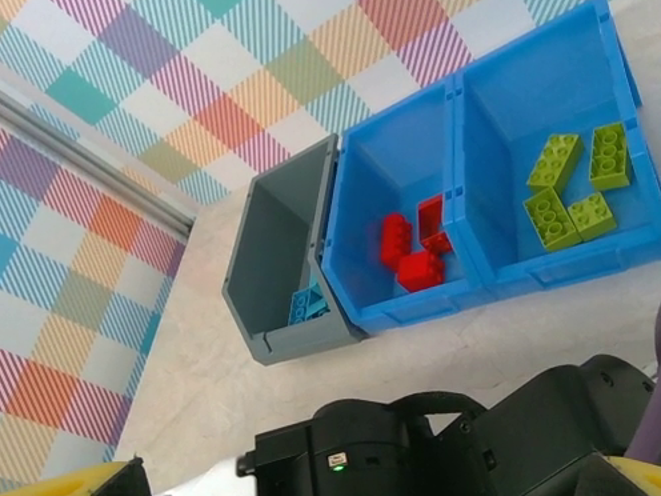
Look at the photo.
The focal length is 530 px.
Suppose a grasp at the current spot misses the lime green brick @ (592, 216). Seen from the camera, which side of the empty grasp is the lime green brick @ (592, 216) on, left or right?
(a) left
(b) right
b
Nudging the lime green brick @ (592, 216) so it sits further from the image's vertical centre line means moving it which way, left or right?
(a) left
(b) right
b
